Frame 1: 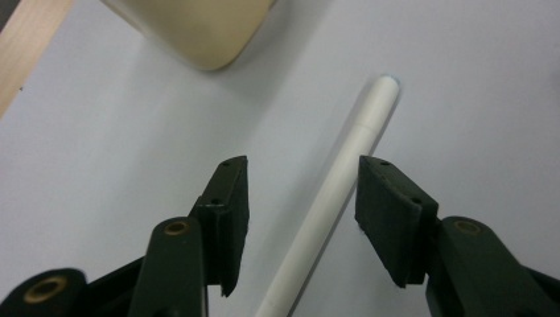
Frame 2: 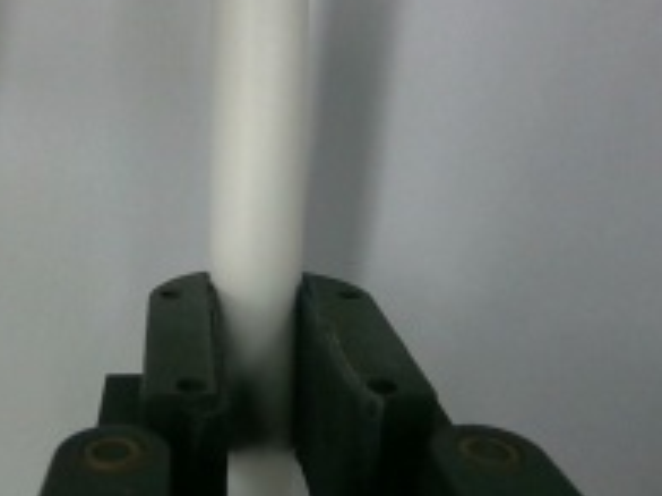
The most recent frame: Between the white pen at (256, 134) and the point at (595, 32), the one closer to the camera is the white pen at (256, 134).
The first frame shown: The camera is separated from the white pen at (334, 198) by 14.0 cm.
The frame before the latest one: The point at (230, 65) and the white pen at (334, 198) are 10.1 cm apart.
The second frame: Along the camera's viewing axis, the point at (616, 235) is 12.9 cm out.
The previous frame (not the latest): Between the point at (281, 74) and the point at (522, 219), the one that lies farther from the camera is the point at (281, 74).
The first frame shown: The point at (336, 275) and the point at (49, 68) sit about 24.6 cm from each other.
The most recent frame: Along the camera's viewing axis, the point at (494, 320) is 13.1 cm out.
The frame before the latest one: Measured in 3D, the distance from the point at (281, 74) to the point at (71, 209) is 15.7 cm.
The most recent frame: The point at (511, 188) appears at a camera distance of 13.0 cm.
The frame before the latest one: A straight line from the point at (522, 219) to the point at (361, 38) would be 11.5 cm long.
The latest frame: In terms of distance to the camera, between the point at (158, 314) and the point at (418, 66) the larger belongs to the point at (418, 66).
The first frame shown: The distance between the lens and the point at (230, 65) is 17.4 cm.
